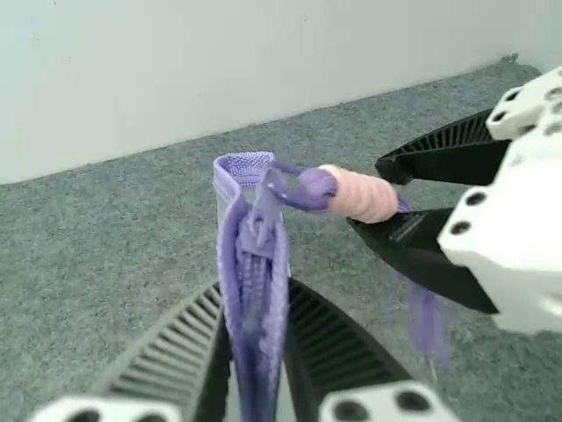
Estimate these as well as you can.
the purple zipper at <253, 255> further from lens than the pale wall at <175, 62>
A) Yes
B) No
B)
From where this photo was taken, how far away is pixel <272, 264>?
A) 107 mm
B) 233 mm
A)
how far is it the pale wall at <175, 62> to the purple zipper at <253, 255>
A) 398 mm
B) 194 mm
A)
